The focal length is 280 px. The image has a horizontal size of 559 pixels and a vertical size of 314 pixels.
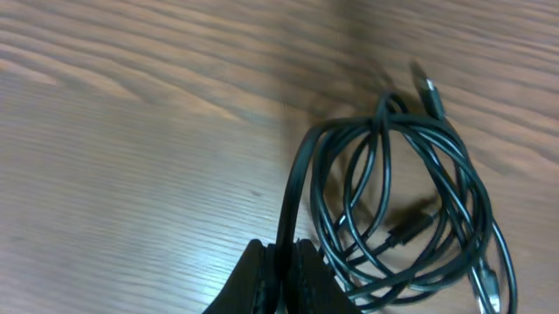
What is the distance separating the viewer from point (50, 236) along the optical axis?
0.21 m

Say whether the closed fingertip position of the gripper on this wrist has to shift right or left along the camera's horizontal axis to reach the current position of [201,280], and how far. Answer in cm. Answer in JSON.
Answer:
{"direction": "left", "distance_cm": 5.8}

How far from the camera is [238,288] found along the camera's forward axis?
0.208 feet

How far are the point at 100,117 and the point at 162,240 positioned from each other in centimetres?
10.1

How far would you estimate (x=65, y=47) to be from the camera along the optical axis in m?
0.20

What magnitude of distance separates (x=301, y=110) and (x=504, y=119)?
0.14 meters

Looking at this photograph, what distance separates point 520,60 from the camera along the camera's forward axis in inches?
7.70

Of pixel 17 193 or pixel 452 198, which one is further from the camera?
pixel 17 193

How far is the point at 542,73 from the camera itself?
19.6 centimetres

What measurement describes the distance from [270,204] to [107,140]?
0.416ft

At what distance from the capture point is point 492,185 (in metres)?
0.20

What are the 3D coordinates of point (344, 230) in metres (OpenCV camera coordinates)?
(0.045, 0.052, 0.201)

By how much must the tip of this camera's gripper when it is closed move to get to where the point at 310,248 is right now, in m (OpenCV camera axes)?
(0.010, -0.006, -0.009)

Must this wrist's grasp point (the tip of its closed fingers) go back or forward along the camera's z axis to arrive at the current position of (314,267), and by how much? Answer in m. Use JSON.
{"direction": "back", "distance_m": 0.021}

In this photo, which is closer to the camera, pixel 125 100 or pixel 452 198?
pixel 452 198

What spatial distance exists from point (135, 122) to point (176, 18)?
0.263 feet

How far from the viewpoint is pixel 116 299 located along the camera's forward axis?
208 mm

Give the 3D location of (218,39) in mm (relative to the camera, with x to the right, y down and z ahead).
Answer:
(-45, -84, 201)

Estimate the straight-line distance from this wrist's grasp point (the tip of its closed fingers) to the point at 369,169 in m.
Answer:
0.11

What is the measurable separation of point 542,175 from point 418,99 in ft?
0.34

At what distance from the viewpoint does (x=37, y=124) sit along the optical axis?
0.21 metres

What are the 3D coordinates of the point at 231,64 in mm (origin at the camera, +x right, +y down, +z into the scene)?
(-35, -66, 201)

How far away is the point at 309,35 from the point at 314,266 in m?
0.17

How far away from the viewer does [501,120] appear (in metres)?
0.20
